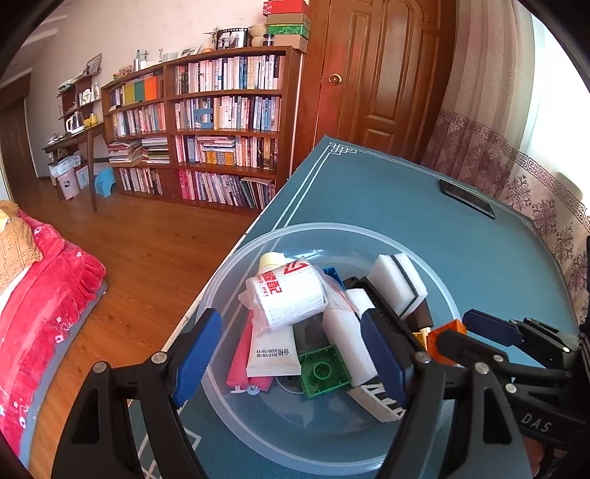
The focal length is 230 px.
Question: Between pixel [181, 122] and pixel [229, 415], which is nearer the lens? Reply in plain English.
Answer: Pixel [229, 415] is closer.

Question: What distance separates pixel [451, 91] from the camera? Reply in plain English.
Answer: Maybe 62.7 cm.

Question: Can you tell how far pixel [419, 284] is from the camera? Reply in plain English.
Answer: Roughly 16.3 cm.

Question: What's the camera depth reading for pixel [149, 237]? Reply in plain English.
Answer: Its depth is about 125.0 cm.

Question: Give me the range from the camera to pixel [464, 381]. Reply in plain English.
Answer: Close to 5.4 cm.

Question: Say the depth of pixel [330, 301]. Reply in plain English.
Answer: Close to 14.0 cm.

